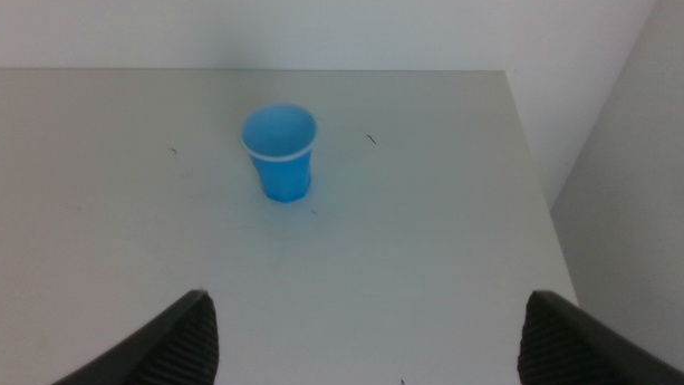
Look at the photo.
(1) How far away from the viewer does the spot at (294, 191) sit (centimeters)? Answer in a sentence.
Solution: The spot at (294, 191) lies at roughly 47.9 cm from the camera.
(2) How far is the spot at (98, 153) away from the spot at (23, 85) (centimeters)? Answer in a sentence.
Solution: The segment joining the spot at (98, 153) and the spot at (23, 85) has a length of 16.8 cm.
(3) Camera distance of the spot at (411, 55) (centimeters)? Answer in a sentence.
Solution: The picture puts the spot at (411, 55) at a depth of 60.7 cm.
